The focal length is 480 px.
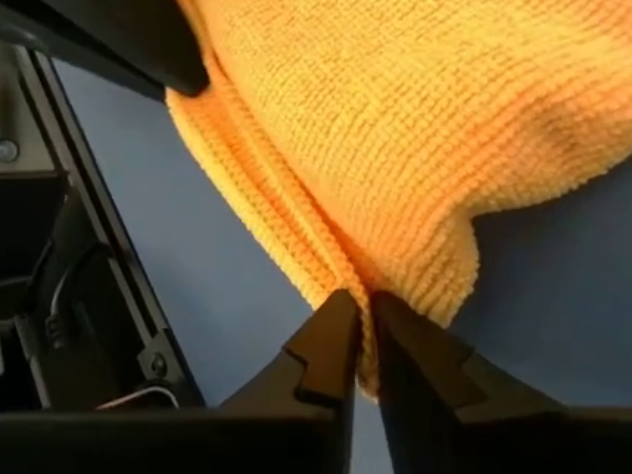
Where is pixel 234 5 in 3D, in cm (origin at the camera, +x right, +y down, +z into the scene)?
(-2.1, -6.1, 12.3)

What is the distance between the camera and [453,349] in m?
0.075

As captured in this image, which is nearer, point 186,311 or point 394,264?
point 394,264

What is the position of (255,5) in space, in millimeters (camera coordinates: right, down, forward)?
(-15, -58, 119)

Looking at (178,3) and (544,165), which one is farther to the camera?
(178,3)

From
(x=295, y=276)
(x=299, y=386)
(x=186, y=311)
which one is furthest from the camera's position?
(x=186, y=311)

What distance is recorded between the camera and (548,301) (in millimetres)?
91

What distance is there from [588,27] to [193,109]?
0.098m

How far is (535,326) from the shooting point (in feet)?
0.306

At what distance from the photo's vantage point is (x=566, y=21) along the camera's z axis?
7.8 cm

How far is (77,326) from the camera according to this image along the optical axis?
0.164 meters

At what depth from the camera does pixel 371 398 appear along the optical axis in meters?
0.120

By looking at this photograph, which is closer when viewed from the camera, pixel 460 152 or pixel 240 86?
pixel 460 152

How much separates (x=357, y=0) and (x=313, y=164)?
0.036 meters

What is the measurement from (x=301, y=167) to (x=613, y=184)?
0.062m

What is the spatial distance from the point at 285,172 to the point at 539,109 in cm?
6.1

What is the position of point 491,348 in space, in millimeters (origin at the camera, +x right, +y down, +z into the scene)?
(36, 23, 100)

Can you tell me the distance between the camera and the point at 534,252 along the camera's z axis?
3.65 inches

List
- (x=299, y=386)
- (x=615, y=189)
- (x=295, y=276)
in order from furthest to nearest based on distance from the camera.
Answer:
(x=295, y=276)
(x=615, y=189)
(x=299, y=386)

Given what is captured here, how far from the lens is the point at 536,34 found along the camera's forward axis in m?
0.079

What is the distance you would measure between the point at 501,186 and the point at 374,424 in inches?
2.72

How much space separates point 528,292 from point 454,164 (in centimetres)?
3.1

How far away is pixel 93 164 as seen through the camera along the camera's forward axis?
7.75 inches
